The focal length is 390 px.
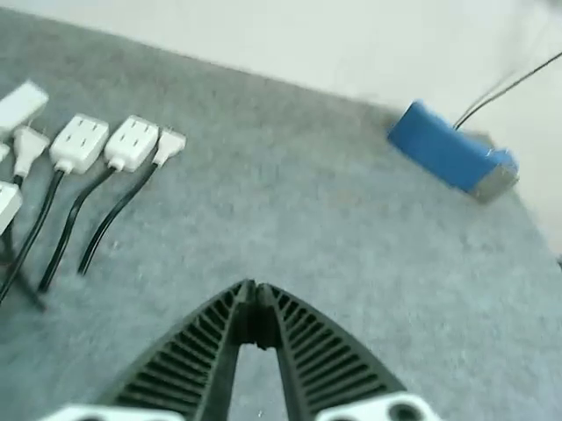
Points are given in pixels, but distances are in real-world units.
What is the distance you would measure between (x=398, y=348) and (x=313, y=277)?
9.1cm

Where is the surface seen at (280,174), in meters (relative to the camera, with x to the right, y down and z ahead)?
(-0.010, -0.037, 0.397)

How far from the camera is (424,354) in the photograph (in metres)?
0.334

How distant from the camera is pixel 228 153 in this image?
0.387 meters

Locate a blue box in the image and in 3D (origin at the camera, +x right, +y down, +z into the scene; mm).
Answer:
(450, 156), at (194, -66, 480)

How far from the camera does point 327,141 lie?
0.453 meters

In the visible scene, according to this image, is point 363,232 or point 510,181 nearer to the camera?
point 363,232

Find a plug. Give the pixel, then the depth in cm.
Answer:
(169, 139), 36.7 cm

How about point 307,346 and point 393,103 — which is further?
point 393,103

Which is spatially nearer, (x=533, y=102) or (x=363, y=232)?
(x=363, y=232)

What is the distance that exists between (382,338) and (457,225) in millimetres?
183

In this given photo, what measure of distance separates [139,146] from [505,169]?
0.402m

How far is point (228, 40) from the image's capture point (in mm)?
477

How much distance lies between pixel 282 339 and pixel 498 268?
400 millimetres

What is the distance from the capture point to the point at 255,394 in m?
0.271

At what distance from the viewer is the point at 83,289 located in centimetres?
26.9

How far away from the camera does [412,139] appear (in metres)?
0.485

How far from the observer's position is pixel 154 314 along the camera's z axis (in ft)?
0.903

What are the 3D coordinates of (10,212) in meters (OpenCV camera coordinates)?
(-0.192, 0.001, 0.271)
